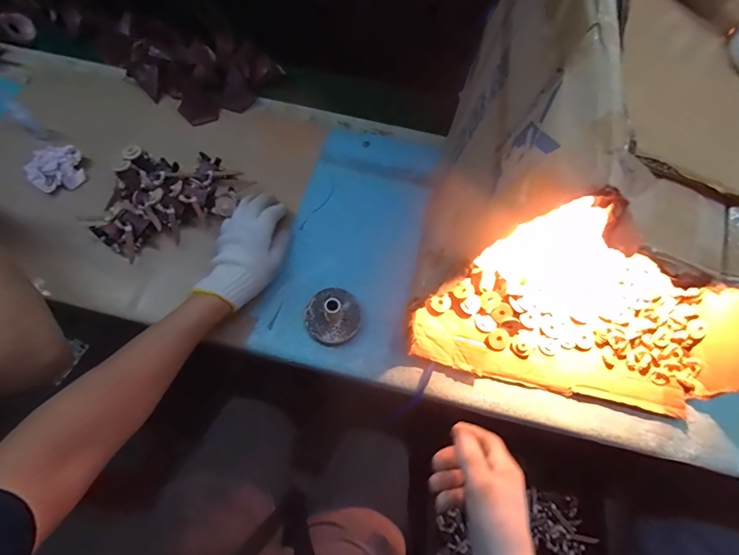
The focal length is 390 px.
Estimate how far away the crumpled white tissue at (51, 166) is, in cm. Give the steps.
Opposite edges: (24, 169), (84, 169)
True size ~ 9.5 cm
Size in the image = 84 - 24 = 60 px
Distance from the camera = focal length * true size / size in the image = 390 * 9.5 / 60 = 61.8 cm
